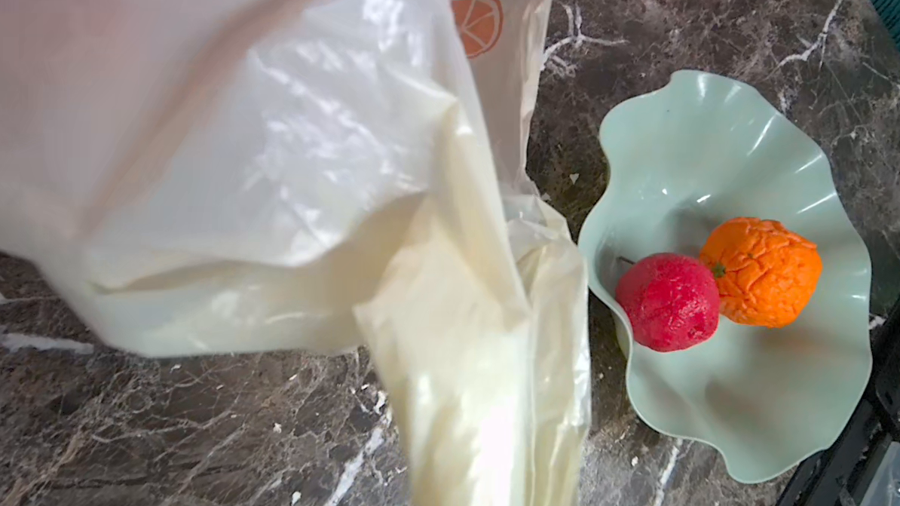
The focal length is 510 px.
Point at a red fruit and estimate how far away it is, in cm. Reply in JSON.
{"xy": [669, 299], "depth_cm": 28.3}
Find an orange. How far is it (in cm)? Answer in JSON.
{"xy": [765, 264], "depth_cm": 30.8}
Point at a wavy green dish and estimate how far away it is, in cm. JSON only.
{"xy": [709, 157], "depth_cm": 35.2}
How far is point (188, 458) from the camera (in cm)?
22.4
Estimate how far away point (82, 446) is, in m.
0.210
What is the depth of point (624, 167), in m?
0.315
